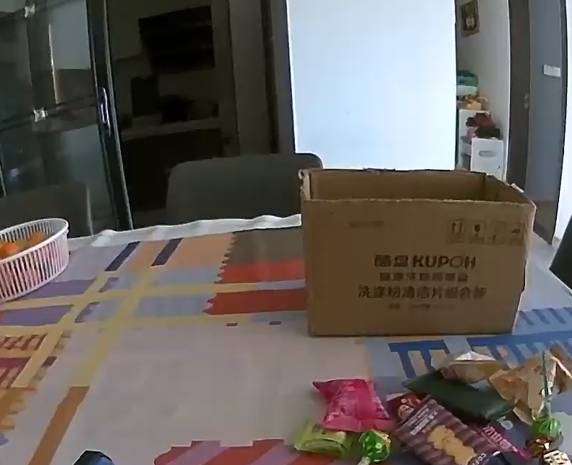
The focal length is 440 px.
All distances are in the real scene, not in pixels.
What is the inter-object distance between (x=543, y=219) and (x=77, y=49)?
333.1 centimetres

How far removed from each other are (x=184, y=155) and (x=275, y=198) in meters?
2.709

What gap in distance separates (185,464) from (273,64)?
1461mm

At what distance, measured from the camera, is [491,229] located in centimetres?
39.3

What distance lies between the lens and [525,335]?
0.429 m

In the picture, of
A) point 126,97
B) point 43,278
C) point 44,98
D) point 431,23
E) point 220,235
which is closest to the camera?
point 43,278

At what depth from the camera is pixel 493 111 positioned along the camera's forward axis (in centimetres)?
359.5

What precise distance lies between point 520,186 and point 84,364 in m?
3.811

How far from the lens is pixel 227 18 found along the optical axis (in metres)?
1.667

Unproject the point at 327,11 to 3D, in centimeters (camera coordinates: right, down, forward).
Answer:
(13.5, -79.9, 143.5)

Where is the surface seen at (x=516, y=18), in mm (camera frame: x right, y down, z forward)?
(1832, -1889, 3019)

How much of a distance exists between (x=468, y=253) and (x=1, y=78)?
6.819 ft

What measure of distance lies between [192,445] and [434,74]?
1.525m

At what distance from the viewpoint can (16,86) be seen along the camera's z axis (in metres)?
1.668

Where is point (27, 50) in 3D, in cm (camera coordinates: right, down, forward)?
(-112.1, -87.1, 161.2)

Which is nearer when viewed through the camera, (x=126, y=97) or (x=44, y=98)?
(x=44, y=98)

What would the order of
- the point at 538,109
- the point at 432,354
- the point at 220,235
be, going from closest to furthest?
the point at 432,354 < the point at 220,235 < the point at 538,109

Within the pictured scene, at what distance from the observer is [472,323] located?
431 mm

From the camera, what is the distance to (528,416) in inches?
11.70

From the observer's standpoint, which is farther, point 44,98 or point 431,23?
point 44,98

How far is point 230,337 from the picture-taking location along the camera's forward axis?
0.469m

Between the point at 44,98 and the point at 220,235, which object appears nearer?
the point at 220,235

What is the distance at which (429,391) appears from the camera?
32.4 cm
